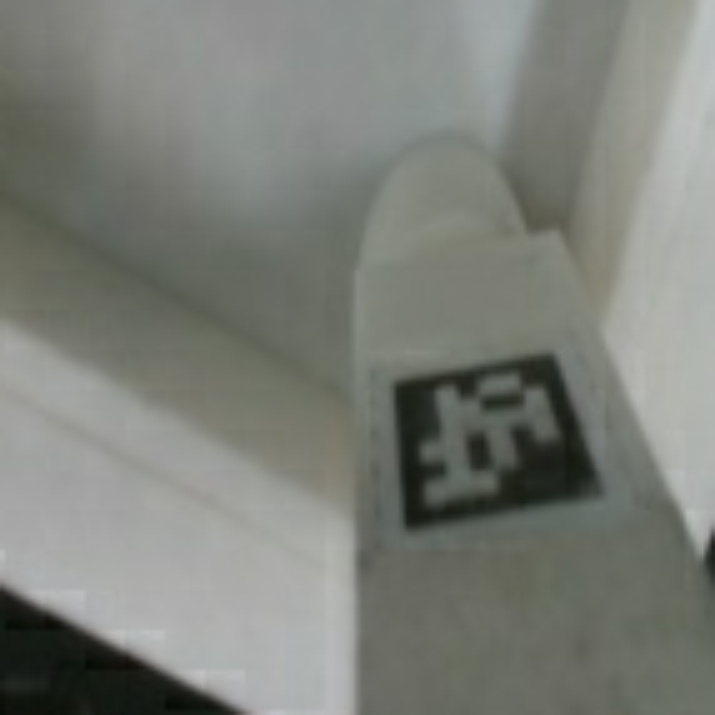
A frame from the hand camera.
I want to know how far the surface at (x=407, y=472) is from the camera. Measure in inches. Measured from the camera, the surface at (x=407, y=472) is 3.4 inches away.
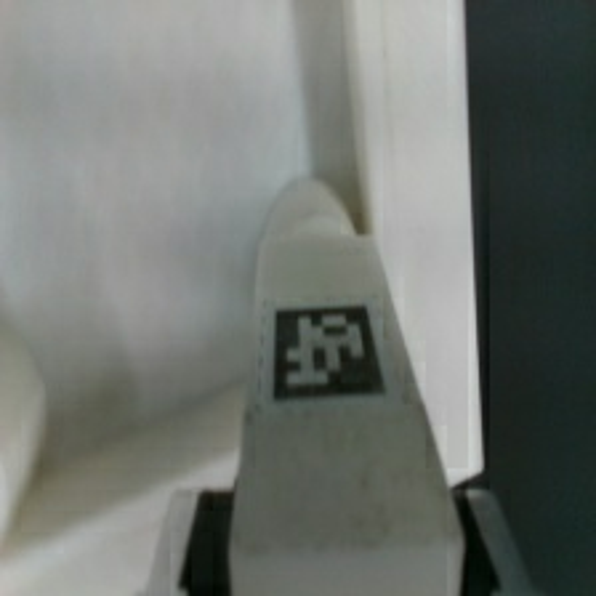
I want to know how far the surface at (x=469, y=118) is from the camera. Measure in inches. Measured from the camera, the surface at (x=469, y=118) is 5.6 inches away.
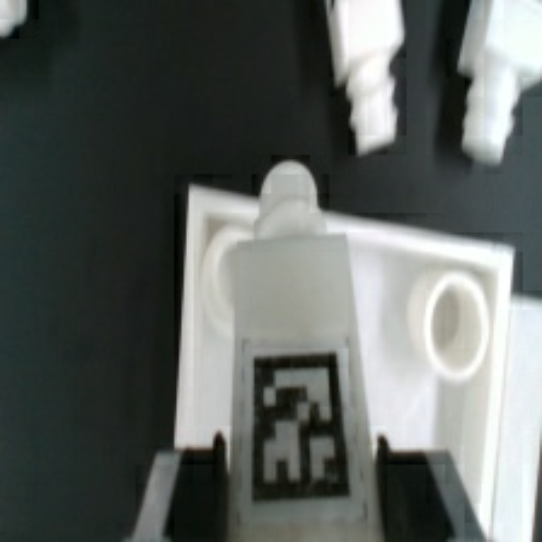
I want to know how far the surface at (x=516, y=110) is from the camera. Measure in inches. Measured from the camera, the surface at (x=516, y=110) is 8.7 inches away.
